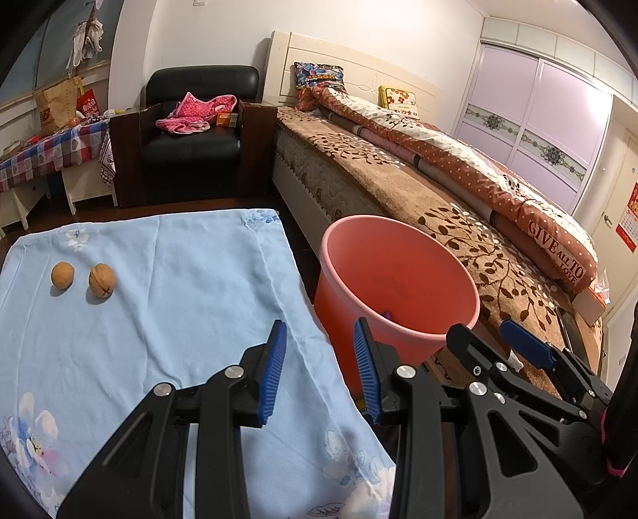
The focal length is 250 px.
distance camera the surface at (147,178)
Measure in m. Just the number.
0.995
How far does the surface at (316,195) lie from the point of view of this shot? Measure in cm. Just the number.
86.1
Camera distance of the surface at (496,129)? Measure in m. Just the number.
1.879
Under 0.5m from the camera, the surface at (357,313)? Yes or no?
Yes
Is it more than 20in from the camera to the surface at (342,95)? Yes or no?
Yes
